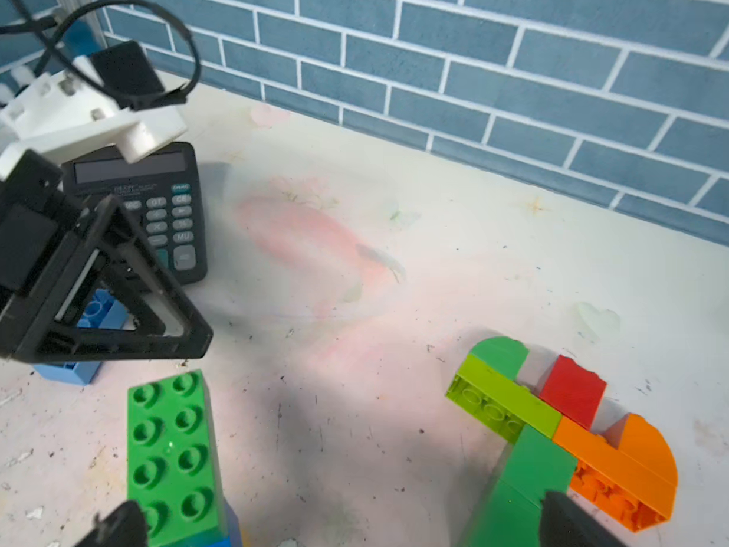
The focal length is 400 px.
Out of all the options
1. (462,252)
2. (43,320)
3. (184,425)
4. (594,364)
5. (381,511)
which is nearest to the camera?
(43,320)

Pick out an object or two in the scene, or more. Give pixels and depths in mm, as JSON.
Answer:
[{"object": "black calculator", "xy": [154, 208], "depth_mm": 353}, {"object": "green oblong brick", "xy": [173, 452], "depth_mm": 150}]

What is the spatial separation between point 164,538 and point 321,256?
0.850ft

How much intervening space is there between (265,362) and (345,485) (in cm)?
9.9

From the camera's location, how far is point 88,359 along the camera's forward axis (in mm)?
156

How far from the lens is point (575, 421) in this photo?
0.257m

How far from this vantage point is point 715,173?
42.5 cm

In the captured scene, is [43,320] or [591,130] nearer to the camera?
[43,320]

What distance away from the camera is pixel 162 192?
14.38 inches

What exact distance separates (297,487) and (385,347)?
0.116 meters

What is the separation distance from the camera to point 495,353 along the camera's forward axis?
281 millimetres

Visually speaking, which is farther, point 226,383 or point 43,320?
point 226,383

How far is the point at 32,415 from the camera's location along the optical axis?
0.812 feet

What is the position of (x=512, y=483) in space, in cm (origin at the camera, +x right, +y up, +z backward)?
(8.1, -10.9, -22.6)

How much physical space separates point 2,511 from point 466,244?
394 millimetres

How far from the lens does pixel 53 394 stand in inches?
10.18

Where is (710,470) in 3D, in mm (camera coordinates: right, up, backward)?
(228, -123, -281)

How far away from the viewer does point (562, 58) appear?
41.7 cm
